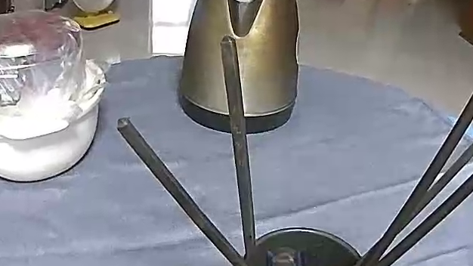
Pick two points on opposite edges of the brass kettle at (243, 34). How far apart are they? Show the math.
Real size ≈ 13.3 cm
Endpoints: (189, 31), (297, 38)
Size in the image = √((297 - 189)² + (38 - 31)²) = 108 px
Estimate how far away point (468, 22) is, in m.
3.17
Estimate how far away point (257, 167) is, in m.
0.52
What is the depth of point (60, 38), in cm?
40.6
